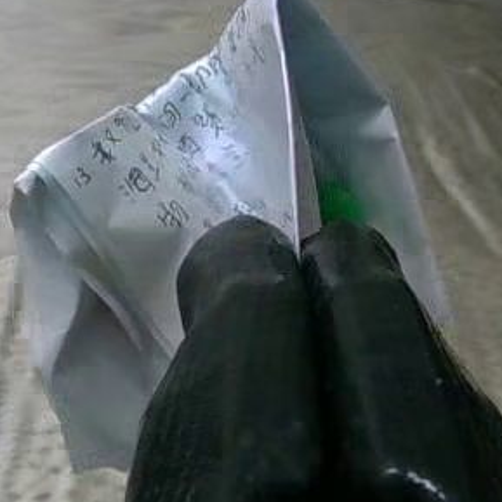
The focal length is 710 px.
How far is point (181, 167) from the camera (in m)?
0.13
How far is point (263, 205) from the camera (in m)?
0.12
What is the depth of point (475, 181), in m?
0.83
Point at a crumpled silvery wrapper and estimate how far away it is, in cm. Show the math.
Pixel: (184, 184)
Endpoints: (24, 302), (394, 127)
Apparent size = sqrt((394 - 24)^2 + (302 - 127)^2) = 409 px
Actual size: about 8.0 cm
Depth = focal length * actual size / apparent size = 710 * 8.0 / 409 = 13.9 cm
